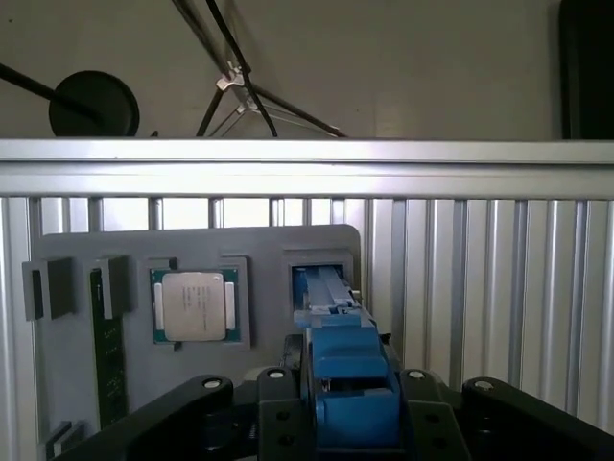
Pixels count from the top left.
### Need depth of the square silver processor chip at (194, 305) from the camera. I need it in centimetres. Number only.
23.0

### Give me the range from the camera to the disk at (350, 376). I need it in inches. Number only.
4.0

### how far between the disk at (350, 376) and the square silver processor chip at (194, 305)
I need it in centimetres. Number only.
15.1

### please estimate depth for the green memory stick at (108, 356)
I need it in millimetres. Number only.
227

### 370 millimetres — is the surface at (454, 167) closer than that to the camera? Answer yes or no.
yes

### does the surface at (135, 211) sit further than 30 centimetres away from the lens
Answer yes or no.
no

